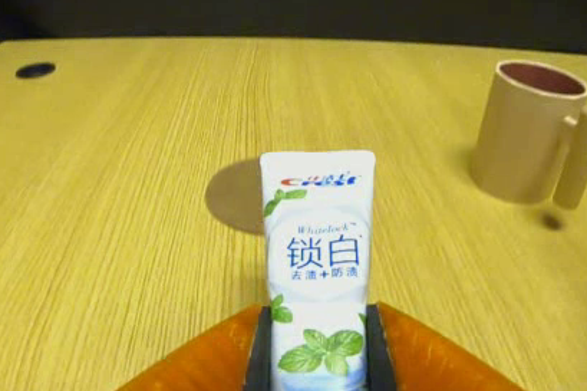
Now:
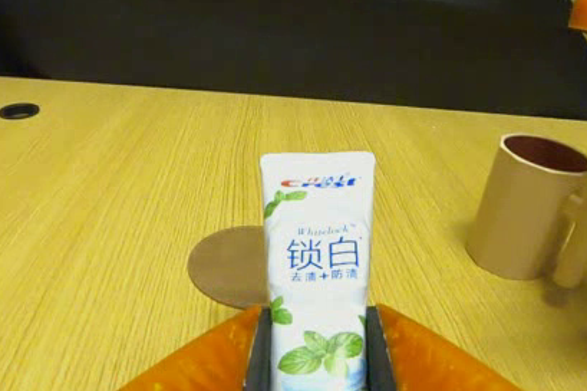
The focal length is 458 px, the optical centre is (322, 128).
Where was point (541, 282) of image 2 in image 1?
[542, 205]
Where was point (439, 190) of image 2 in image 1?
[442, 117]
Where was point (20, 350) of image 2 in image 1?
[52, 284]
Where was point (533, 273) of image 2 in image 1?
[533, 196]
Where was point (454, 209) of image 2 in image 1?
[456, 134]
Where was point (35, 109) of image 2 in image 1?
[50, 68]
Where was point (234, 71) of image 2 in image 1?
[241, 18]
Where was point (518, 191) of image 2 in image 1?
[515, 115]
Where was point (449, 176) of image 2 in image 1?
[451, 101]
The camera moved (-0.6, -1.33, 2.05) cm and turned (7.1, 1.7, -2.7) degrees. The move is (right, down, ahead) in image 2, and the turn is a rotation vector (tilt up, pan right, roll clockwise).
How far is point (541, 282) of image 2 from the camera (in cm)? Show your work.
Same point in image 1: (542, 205)
Lens distortion: too large to triangulate
Estimated depth: about 28.5 cm
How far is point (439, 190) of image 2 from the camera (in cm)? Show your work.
Same point in image 1: (442, 117)
Lens distortion: too large to triangulate
Estimated depth: about 41.1 cm
